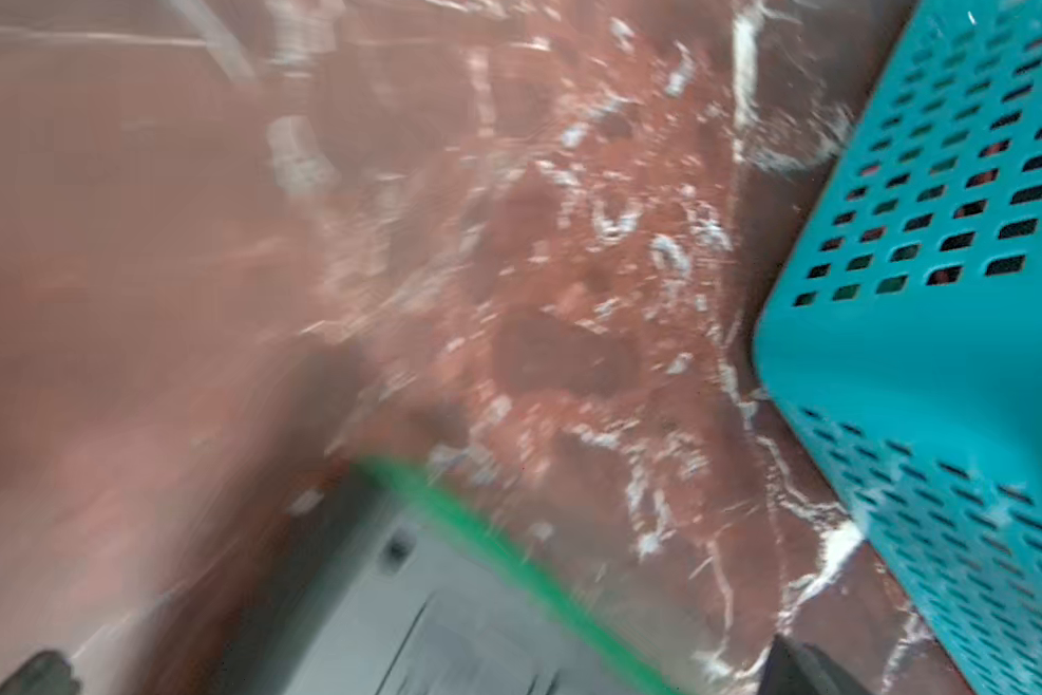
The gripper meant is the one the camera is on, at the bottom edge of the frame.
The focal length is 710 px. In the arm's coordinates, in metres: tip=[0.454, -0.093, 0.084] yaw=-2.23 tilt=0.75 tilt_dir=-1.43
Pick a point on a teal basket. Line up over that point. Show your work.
Teal basket: pixel (970, 323)
Spot straight below the gripper: (313, 587)
Gap right in the picture ~ 0.137 m
Gap up in the picture ~ 0.043 m
Picture right, in the arm's axes = (cos(yaw), sin(yaw)) = (cos(-2.23), sin(-2.23)) = (-0.612, -0.790)
Picture up, in the arm's axes = (-sin(yaw), cos(yaw)) = (0.790, -0.612)
Move = gap right * picture right + gap up * picture up = 0.137 * (-0.612, -0.790) + 0.043 * (0.790, -0.612) = (-0.050, -0.135) m
New position = tip + move = (0.454, -0.093) + (-0.050, -0.135) = (0.404, -0.228) m
Distance to move = sqrt((-0.050)**2 + (-0.135)**2) = 0.144 m
Lined up before the move (within 0.02 m)? 0.144 >= 0.02, so no
